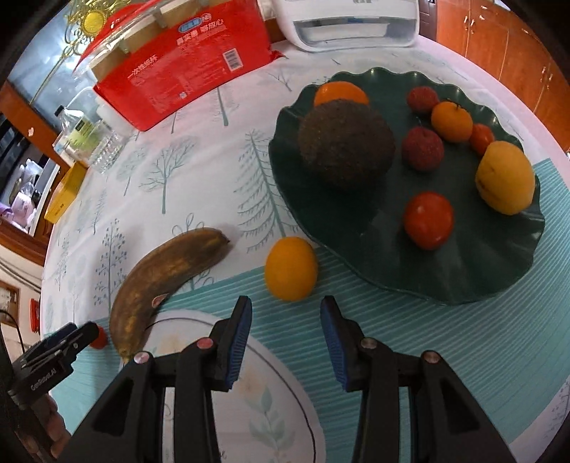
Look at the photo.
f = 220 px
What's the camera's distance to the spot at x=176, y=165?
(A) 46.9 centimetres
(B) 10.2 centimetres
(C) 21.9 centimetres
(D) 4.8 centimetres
C
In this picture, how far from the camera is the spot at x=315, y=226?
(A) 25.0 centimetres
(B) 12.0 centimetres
B
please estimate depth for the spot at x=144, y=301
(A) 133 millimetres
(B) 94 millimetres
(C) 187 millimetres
A
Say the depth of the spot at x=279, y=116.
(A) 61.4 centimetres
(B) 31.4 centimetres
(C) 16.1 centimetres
C
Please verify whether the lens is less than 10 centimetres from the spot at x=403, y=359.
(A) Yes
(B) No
A
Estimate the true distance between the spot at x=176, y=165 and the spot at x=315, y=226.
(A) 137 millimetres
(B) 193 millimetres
B
